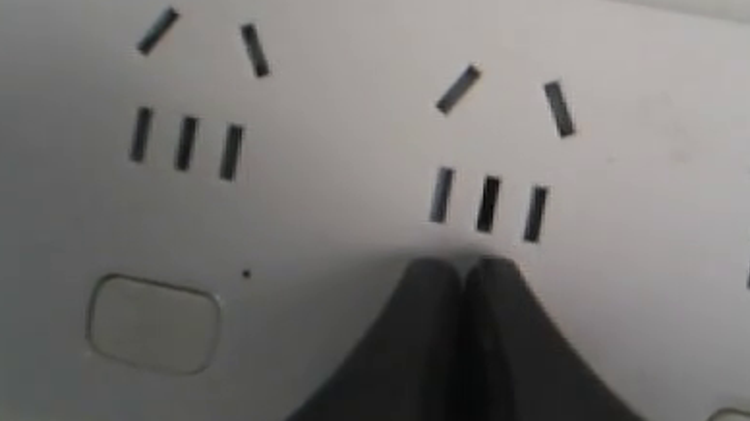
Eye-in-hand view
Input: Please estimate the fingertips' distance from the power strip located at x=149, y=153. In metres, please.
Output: I'd put it at 0.054 m.
